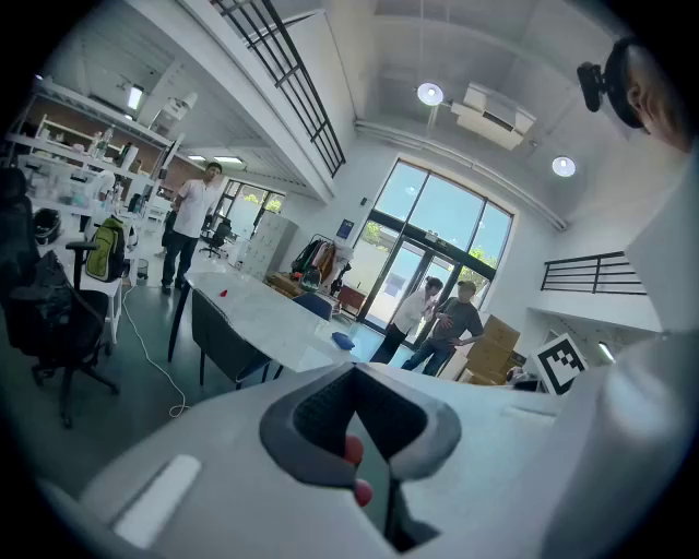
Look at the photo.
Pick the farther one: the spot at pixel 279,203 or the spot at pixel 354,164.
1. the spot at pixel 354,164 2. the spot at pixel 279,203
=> 2.
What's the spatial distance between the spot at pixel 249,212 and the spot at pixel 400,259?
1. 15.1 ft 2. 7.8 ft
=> 1.
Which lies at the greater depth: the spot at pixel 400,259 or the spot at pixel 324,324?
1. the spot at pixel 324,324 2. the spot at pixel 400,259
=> 2.
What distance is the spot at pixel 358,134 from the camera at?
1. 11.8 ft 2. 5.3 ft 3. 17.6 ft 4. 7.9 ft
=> 1.
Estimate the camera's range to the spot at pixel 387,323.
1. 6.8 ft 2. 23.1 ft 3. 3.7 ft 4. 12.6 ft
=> 4.
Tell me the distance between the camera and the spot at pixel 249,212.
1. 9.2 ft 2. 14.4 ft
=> 2.
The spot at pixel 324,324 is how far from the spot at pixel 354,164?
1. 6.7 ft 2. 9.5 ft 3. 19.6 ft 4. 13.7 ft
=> 4.
